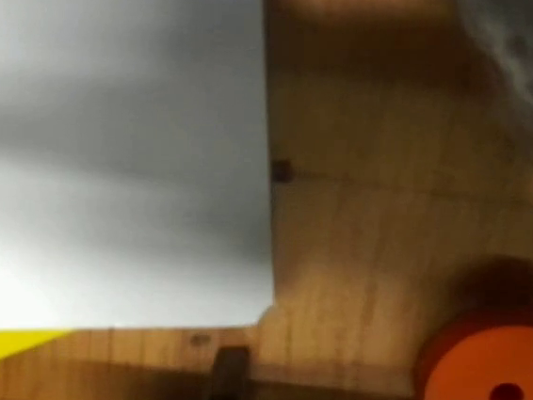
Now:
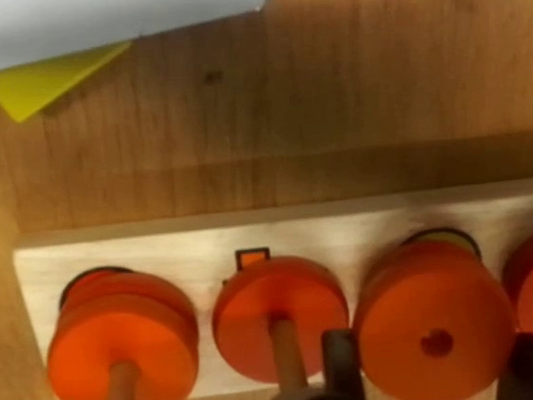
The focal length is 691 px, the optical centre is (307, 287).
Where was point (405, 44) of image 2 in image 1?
[417, 347]
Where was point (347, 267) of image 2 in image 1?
out of view
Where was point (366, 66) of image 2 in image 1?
[370, 360]
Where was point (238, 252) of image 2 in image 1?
out of view
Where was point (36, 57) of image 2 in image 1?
out of view
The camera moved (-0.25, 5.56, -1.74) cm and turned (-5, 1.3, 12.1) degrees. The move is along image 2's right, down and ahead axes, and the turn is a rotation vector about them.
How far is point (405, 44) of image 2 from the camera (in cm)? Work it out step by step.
Match in image 1: (417, 347)
Lens distortion: small
Corrected for the turn = (417, 347) rotated by (5, -1.3, -12.1) degrees = (405, 264)
Shift in y = 264 - 44 = 220 px
Pixels from centre = 264 - 287 = -23 px
Depth = (focal length × move down - pixels from centre × move ahead) / shift = (691 × 5.56 - (-23) × (-1.74)) / 220 = (3841.96 - 40.02) / 220 = 3801.94 / 220 = 17.3 cm
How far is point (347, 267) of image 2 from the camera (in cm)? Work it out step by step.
Match in image 1: out of view, so can't triangulate
Depth ≈ 18.6 cm
